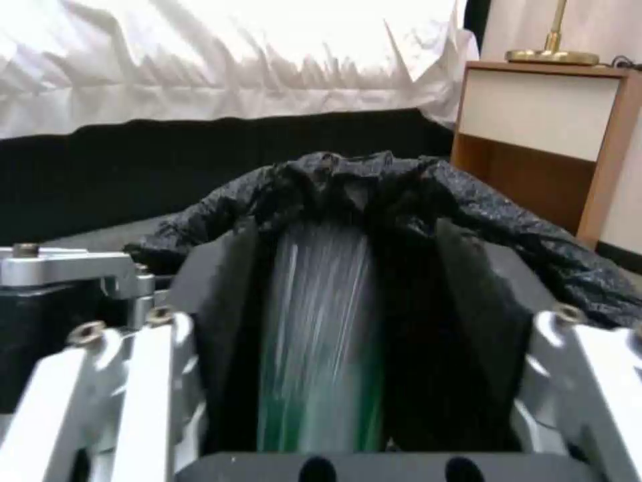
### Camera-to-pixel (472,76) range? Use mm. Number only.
1004

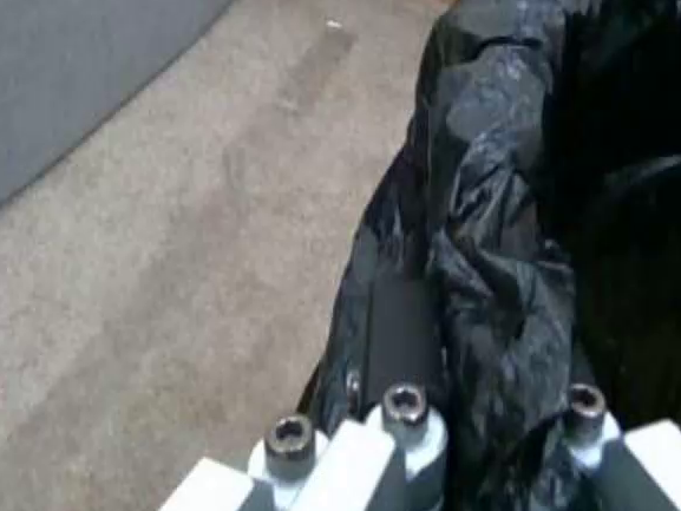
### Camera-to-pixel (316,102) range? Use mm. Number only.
757

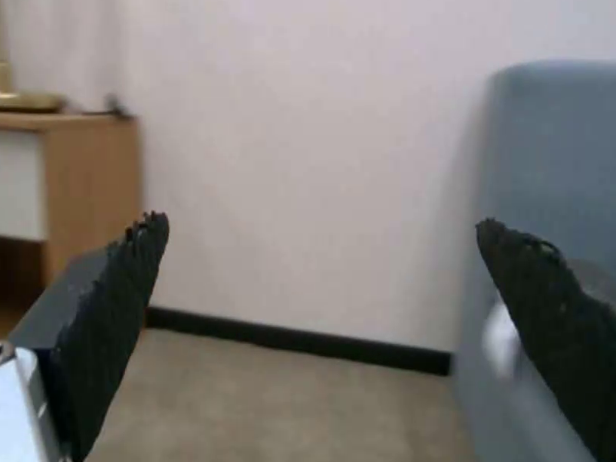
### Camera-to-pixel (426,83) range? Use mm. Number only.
867

